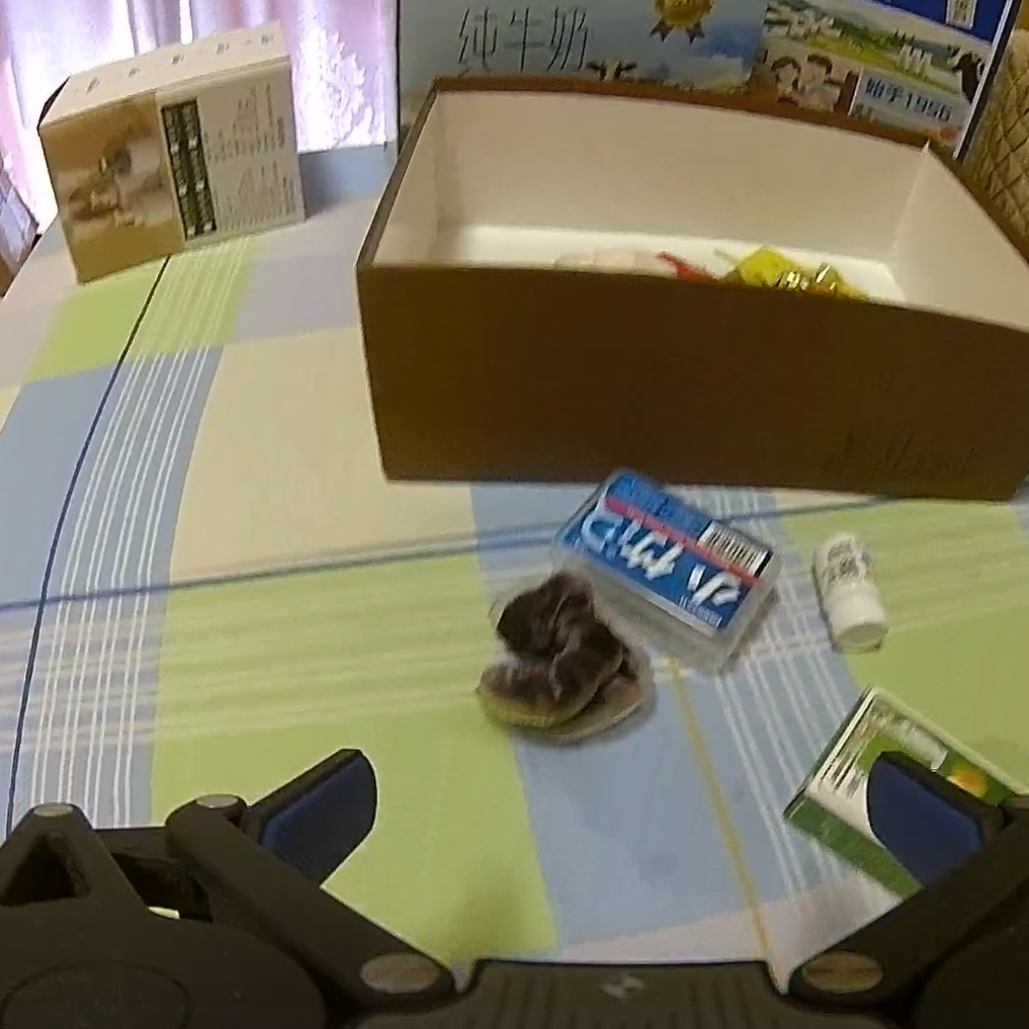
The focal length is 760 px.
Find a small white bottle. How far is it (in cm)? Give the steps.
Pixel: (849, 594)
Edges: (828, 539), (868, 652)
Apparent size = sqrt((868 - 828)^2 + (652 - 539)^2) = 120 px
Physical size ≈ 5.3 cm
Distance from the camera = focal length * physical size / apparent size = 760 * 5.3 / 120 = 33.6 cm
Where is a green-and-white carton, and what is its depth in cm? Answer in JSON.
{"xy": [846, 799], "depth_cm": 24.6}
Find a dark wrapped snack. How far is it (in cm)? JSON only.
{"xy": [559, 663], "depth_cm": 26.3}
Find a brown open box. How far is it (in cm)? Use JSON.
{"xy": [703, 405], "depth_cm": 32.0}
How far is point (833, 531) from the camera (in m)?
0.362
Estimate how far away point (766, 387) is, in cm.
31.2
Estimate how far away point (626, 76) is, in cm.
46.5
